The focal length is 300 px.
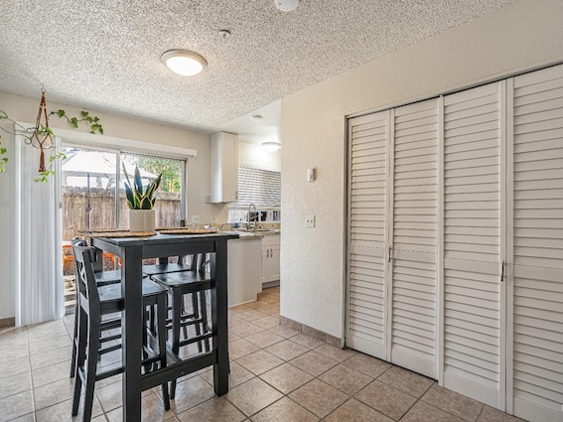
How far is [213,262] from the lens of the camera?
1.92m

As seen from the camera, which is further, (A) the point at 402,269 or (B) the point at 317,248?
(B) the point at 317,248

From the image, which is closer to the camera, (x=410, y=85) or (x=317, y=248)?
(x=410, y=85)

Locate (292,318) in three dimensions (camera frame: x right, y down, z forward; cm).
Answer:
(11, 109, 302)

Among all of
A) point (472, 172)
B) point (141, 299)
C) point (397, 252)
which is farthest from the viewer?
point (397, 252)

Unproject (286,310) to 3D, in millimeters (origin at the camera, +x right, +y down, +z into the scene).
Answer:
(50, 1028, 3079)

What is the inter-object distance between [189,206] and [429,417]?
3.87 meters

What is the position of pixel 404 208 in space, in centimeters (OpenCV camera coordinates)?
(93, -2, 226)

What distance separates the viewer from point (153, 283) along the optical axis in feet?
6.57

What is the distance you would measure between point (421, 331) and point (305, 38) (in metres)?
2.26

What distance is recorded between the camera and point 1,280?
10.1ft

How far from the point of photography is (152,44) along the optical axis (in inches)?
85.5

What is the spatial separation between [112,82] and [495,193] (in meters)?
3.30

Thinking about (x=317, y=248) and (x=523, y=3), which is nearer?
(x=523, y=3)

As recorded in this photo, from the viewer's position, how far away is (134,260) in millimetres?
1558

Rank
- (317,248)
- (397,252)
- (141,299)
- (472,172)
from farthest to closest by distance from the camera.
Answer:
1. (317,248)
2. (397,252)
3. (472,172)
4. (141,299)

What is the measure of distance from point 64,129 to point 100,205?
0.97 metres

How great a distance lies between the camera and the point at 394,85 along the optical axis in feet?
7.49

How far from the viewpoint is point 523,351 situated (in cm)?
171

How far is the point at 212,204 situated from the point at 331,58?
3.14m

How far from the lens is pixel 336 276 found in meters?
2.64

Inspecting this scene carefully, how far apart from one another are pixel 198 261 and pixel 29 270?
215 cm

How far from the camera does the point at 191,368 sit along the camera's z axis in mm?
1784
